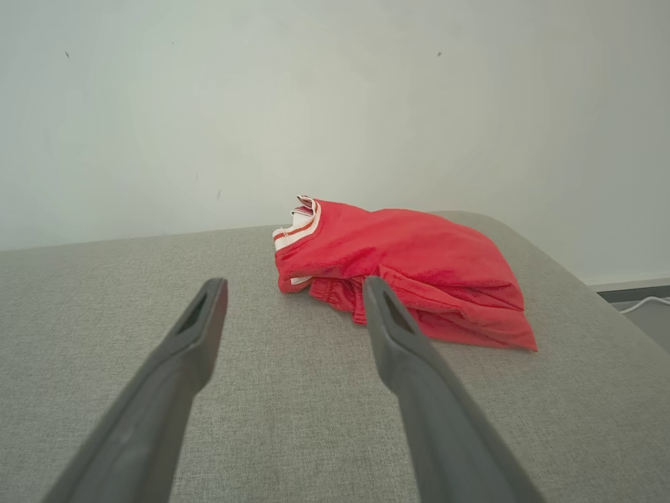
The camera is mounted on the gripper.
Is it the garment near (412, 269) or the surface at (366, 93) that's closer to the camera?
=> garment near (412, 269)
Depth reading at the surface at (166, 304) (centimetres)?
=> 30.4
Between the surface at (560, 295) and the surface at (296, 131), how much farther out is the latter (centimetres)?
=> 20.1
So how far away from us is the surface at (543, 59) in this picture (centimetres)?
=> 55.1
How far off is the surface at (166, 304) from the garment near (412, 269) (centimetres)?
=> 22.0
